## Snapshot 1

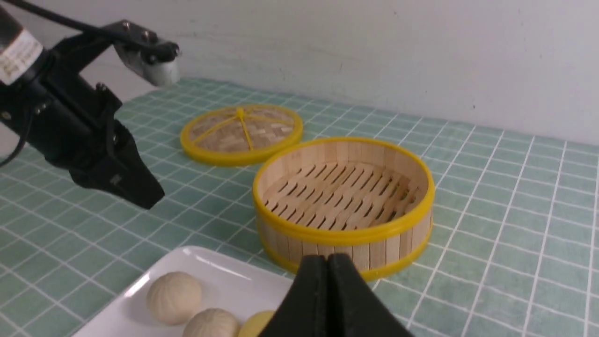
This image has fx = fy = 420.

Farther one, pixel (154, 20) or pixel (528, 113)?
pixel (154, 20)
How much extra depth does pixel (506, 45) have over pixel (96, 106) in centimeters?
37.1 centimetres
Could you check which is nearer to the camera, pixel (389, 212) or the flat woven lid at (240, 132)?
pixel (389, 212)
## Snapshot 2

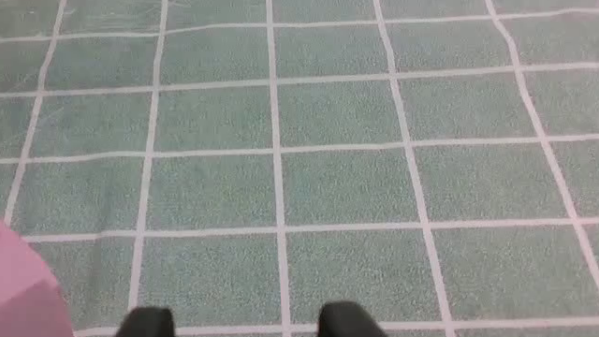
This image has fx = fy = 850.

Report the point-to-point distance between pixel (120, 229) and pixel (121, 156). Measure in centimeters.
3.8 centimetres
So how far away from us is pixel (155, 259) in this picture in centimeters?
28.1 centimetres
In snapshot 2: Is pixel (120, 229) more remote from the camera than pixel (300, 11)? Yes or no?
no
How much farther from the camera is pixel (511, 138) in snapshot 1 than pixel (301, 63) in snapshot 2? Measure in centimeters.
38.3 centimetres
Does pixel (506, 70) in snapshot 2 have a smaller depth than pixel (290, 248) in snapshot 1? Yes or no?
yes
